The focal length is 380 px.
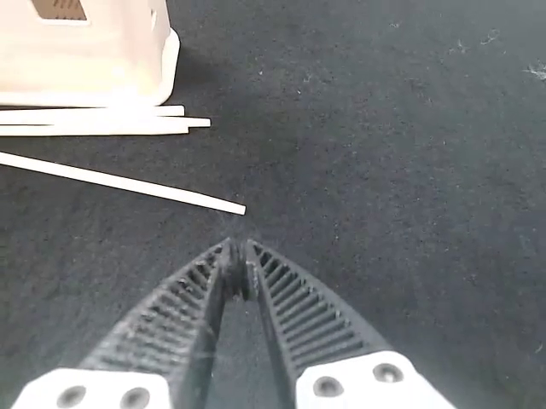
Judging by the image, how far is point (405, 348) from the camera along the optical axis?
168 millimetres

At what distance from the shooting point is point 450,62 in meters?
0.254

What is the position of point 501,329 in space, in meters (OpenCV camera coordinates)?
(0.097, 0.056, 0.173)

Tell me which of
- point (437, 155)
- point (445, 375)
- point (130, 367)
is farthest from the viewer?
point (437, 155)

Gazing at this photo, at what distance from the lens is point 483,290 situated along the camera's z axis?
182 millimetres

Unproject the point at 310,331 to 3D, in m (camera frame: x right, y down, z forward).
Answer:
(0.006, 0.030, 0.092)

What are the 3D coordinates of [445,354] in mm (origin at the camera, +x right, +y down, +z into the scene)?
(70, 65, 167)

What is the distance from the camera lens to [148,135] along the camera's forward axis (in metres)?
0.214

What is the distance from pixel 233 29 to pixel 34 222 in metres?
0.170

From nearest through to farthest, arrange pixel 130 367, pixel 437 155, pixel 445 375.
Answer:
pixel 130 367 < pixel 445 375 < pixel 437 155

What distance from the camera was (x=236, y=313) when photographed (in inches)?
6.74

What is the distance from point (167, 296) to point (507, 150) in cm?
20.7

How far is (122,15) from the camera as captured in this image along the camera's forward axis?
0.175 metres

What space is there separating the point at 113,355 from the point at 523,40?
0.312 m

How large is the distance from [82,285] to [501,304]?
191mm

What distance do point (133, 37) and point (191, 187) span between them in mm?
78

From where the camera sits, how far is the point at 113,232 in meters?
0.186

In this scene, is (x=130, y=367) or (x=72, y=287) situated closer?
(x=130, y=367)

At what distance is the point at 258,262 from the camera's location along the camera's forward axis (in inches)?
4.83

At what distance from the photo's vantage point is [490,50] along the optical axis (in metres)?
0.262

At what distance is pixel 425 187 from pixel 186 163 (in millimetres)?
129

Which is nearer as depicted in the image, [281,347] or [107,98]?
[281,347]
